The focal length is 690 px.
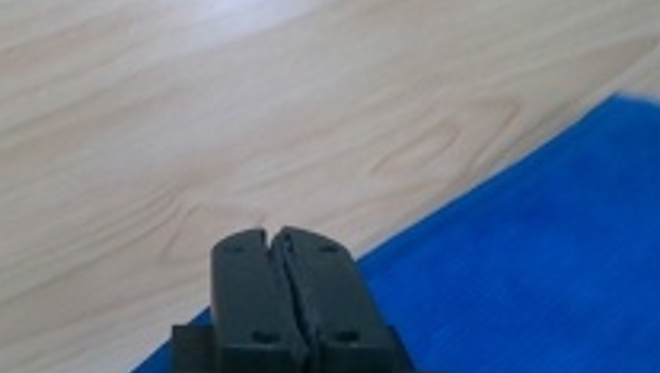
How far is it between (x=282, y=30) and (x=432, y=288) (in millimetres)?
103

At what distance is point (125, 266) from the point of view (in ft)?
0.57

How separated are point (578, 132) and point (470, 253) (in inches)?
2.38

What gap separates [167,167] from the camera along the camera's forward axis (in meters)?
0.20

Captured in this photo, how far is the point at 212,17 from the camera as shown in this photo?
235 millimetres

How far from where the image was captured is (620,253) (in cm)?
21.1

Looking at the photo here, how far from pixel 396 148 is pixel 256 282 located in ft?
0.43

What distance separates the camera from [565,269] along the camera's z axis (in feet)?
0.67

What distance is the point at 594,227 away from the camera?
214 millimetres

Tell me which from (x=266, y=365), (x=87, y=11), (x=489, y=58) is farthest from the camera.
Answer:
(x=489, y=58)

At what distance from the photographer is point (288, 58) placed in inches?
9.11

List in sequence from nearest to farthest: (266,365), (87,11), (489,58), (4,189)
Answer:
(266,365), (4,189), (87,11), (489,58)

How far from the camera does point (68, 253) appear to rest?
0.17 m

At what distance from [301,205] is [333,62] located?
0.06 m

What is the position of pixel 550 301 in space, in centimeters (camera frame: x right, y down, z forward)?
(5.7, 3.1, 19.5)

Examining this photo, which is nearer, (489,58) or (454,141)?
(454,141)

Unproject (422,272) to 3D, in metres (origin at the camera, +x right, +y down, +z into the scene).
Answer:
(0.024, 0.023, 0.192)

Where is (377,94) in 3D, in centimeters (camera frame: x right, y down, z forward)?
(1.4, -2.9, 23.1)

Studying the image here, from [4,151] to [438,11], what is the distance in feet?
0.52

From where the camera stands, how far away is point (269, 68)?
0.744 ft

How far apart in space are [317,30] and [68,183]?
103 millimetres

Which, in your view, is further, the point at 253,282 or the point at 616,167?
the point at 616,167
